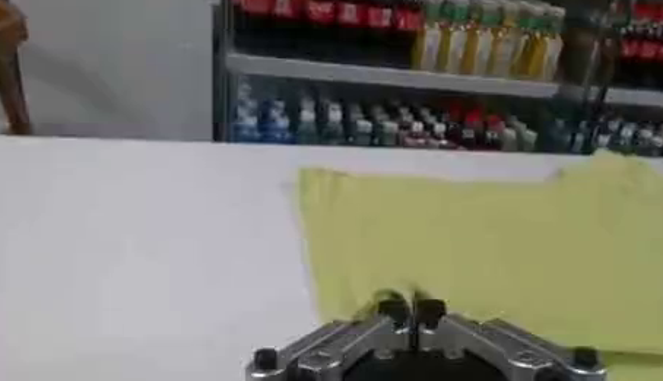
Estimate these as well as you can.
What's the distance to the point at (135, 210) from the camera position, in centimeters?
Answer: Around 34 centimeters.
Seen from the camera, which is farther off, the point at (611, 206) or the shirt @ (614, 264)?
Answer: That would be the point at (611, 206).
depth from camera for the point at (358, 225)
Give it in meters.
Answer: 0.35 meters from the camera.
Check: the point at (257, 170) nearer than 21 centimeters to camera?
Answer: No
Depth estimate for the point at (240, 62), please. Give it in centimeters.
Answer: It's roughly 114 centimeters from the lens.
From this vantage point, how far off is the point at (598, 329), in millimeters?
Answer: Its depth is about 266 millimeters.
